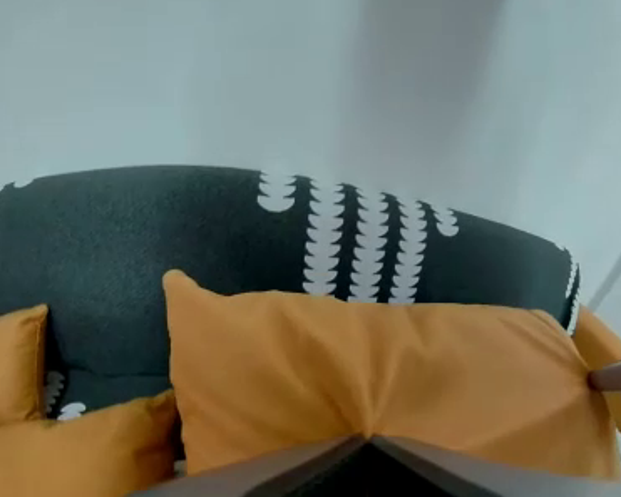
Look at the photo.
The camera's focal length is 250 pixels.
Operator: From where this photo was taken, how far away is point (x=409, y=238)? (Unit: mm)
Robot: about 335 millimetres
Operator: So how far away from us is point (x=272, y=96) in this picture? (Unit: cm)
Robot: about 30.5 centimetres
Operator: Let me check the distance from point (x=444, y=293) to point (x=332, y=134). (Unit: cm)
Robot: about 28.1 centimetres
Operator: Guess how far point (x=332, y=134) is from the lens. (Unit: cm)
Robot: about 33.0 centimetres
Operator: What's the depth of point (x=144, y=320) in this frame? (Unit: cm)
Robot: about 29.8 centimetres
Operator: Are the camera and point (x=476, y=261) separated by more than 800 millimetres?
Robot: no
